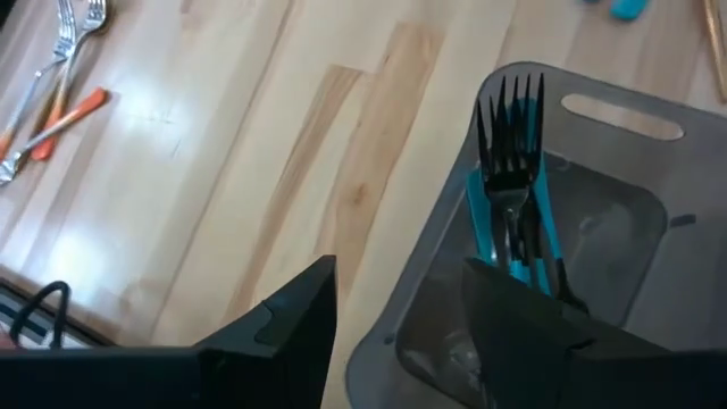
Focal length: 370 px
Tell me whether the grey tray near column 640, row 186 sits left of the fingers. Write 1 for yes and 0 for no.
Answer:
0
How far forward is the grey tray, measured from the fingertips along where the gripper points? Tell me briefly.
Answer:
5.1 inches from the fingertips.
